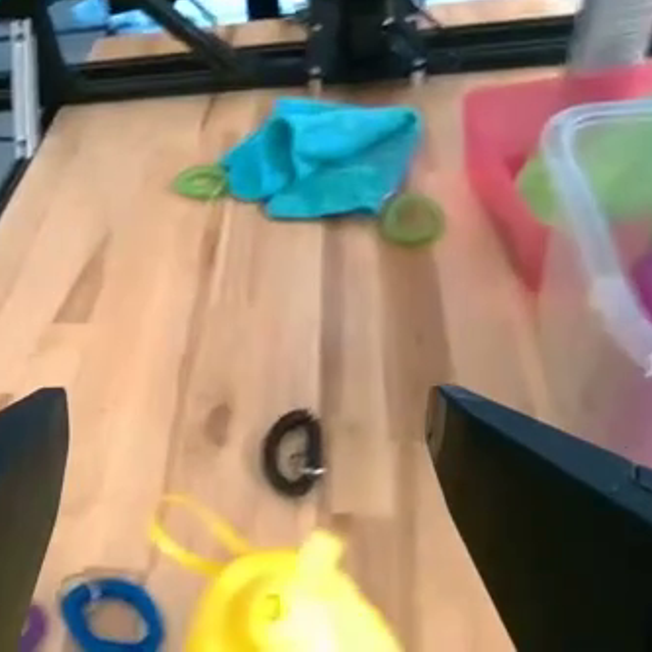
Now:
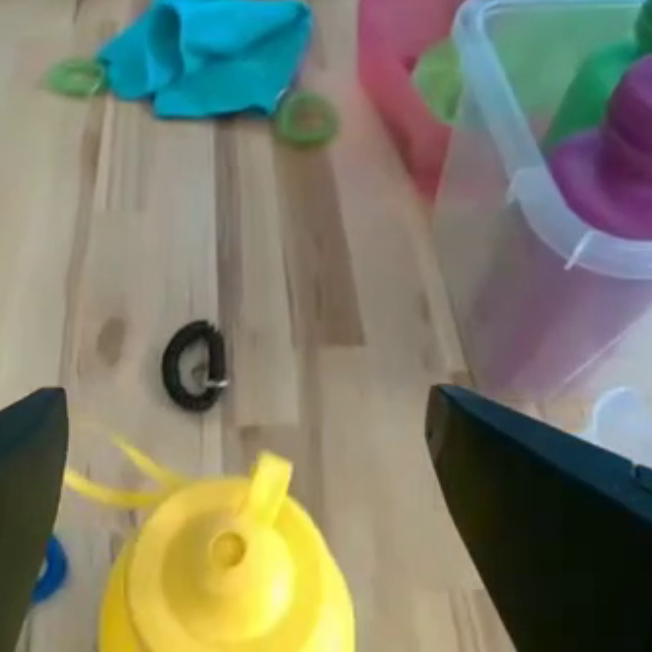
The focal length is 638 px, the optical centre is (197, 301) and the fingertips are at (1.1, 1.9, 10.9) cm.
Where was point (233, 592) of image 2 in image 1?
[276, 645]
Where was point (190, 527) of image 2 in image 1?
[248, 588]
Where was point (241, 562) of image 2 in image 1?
[282, 619]
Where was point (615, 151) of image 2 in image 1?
out of view
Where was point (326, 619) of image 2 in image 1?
out of view
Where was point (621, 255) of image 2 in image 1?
out of view
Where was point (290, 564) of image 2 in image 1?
[330, 627]
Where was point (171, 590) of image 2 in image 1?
[227, 642]
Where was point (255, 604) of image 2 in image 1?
out of view
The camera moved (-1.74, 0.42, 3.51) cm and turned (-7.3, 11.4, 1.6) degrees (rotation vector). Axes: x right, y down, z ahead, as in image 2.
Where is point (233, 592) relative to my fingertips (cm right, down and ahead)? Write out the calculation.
Match in image 1: (276, 645)
Lens distortion: small
Corrected for the turn = (276, 645) rotated by (7.3, -11.4, -1.6) degrees = (155, 544)
Parallax in x = 155 − 233 = -78 px
Pixels from centre = 155 − 197 = -42 px
Depth = (focal length × move right − pixels from centre × move ahead) / parallax = (638 × (-1.74) − (-42) × 3.51) / (-78) = (-1110.12 − (-147.42)) / (-78) = -962.7 / (-78) = 12.3 cm
Right of the camera = (x − centre x) × depth / focal length = (233 − 197) × 12.3 / 638 = 0.7 cm
Down from the camera = (y − centre y) × depth / focal length = (592 − 301) × 12.3 / 638 = 5.6 cm
From the fingertips = (right, down, depth) − fingertips = (0.7, 5.6, 12.3) − (1.1, 1.9, 10.9) = (-0.4, 3.7, 1.4) cm
Between the fingers? no
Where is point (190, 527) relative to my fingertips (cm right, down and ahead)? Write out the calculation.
Match in image 1: (248, 588)
Lens distortion: small
Corrected for the turn = (248, 588) rotated by (7.3, -11.4, -1.6) degrees = (128, 496)
Parallax in x = 128 − 190 = -62 px
Pixels from centre = 128 − 197 = -69 px
Depth = (focal length × move right − pixels from centre × move ahead) / parallax = (638 × (-1.74) − (-69) × 3.51) / (-62) = (-1110.12 − (-242.19)) / (-62) = -867.93 / (-62) = 14.0 cm
Right of the camera = (x − centre x) × depth / focal length = (190 − 197) × 14.0 / 638 = -0.2 cm
Down from the camera = (y − centre y) × depth / focal length = (527 − 301) × 14.0 / 638 = 5.0 cm
From the fingertips = (right, down, depth) − fingertips = (-0.2, 5.0, 14.0) − (1.1, 1.9, 10.9) = (-1.3, 3.1, 3.1) cm
Between the fingers? no
